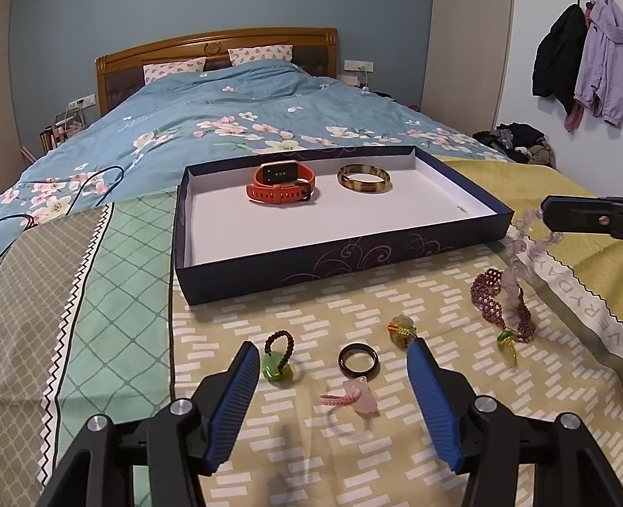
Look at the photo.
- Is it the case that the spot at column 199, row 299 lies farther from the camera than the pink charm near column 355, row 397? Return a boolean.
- True
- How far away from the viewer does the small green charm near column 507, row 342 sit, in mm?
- 165 mm.
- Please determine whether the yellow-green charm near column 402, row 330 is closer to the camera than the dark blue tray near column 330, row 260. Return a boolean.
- True
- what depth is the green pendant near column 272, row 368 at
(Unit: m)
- 0.151 m.
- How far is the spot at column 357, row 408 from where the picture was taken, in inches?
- 5.5 in.
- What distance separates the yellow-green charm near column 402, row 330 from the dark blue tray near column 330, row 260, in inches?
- 2.7 in.
